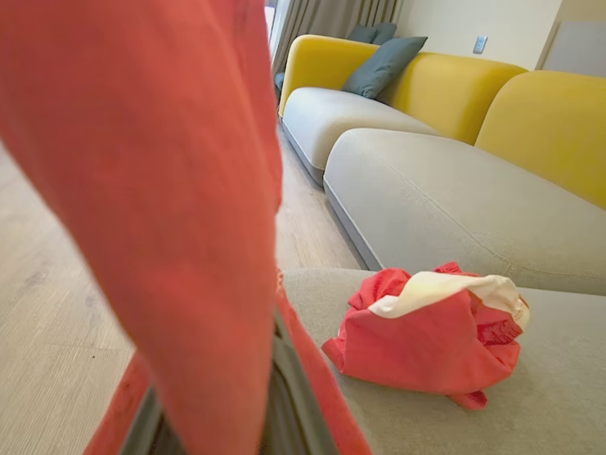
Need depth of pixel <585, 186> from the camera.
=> Looks like 132.6 centimetres.
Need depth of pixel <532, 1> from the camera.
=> Looks like 209.2 centimetres.
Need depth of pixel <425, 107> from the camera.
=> Looks like 216.3 centimetres.
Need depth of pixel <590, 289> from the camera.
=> Looks like 78.2 centimetres.
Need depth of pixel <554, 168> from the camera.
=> Looks like 143.9 centimetres.
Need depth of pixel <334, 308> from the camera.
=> Looks like 48.0 centimetres.
